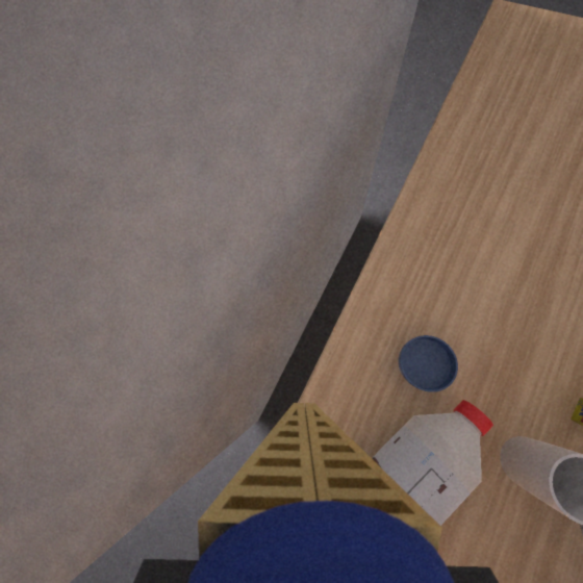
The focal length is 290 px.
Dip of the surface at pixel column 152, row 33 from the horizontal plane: 90 degrees
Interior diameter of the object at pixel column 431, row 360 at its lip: 54 mm
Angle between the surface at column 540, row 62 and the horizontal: 0 degrees
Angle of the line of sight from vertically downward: 15 degrees
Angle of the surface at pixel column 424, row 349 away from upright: 90 degrees
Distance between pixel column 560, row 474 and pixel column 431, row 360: 144 mm
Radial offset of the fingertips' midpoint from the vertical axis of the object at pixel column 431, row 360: 124 mm
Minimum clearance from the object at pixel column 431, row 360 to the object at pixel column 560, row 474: 76 mm
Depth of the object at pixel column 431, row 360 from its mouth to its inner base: 12 mm
